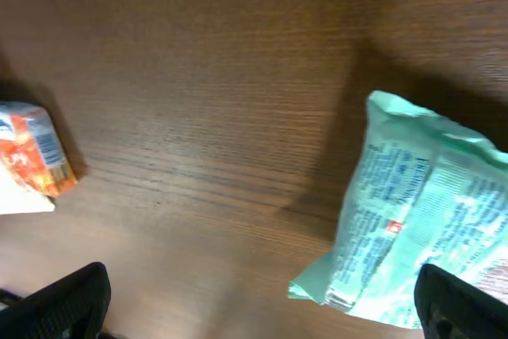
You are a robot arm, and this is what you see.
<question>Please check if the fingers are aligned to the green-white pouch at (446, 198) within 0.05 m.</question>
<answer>Nope.</answer>
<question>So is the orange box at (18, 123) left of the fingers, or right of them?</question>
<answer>Relative to the gripper, the orange box at (18, 123) is on the left.</answer>
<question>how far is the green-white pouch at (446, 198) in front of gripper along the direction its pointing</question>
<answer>Moving straight along its axis, the tool tip reaches the level of the green-white pouch at (446, 198) after 2.7 cm.</answer>
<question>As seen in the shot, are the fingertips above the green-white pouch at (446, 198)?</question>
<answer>Nope.</answer>
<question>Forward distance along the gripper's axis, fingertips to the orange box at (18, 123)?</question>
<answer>The along-axis distance from the fingertips to the orange box at (18, 123) works out to 15.1 cm.</answer>
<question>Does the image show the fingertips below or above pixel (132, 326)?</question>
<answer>The fingertips appear above pixel (132, 326) in the image.</answer>
